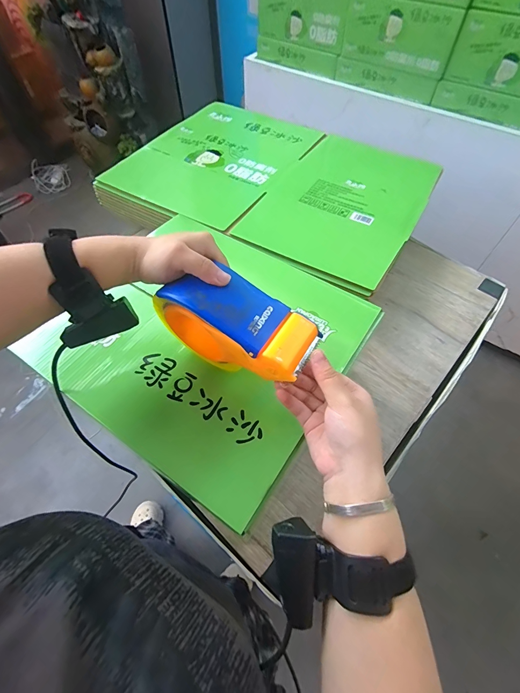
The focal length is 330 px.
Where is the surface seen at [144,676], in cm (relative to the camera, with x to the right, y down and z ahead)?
(-6.8, 19.4, 19.2)

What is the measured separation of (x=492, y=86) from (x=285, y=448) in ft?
4.41

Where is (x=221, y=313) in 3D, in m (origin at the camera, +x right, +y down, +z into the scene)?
(-0.034, -0.029, 0.288)

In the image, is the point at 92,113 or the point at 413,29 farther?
the point at 92,113

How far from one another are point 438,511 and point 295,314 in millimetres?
1353

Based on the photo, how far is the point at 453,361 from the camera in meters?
0.58

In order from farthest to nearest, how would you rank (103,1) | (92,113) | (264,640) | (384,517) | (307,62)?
(92,113)
(103,1)
(307,62)
(264,640)
(384,517)

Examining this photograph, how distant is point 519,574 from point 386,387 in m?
1.13

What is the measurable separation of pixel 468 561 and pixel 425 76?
1.69 m

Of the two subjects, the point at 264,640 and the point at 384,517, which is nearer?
the point at 384,517

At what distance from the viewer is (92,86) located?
1.93 m

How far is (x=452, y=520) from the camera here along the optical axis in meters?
1.25

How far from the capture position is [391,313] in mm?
641

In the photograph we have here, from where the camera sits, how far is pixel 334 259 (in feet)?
2.00

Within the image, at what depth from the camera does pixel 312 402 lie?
32.4 centimetres

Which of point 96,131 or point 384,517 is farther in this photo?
point 96,131

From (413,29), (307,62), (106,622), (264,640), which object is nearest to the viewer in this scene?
(106,622)

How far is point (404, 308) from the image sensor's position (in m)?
0.65

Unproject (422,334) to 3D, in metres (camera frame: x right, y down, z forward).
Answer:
(0.304, -0.022, 0.612)

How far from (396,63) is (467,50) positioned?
8.29 inches

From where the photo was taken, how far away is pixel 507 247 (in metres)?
1.25

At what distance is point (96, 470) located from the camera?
1.38m

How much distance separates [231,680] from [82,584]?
0.388 ft
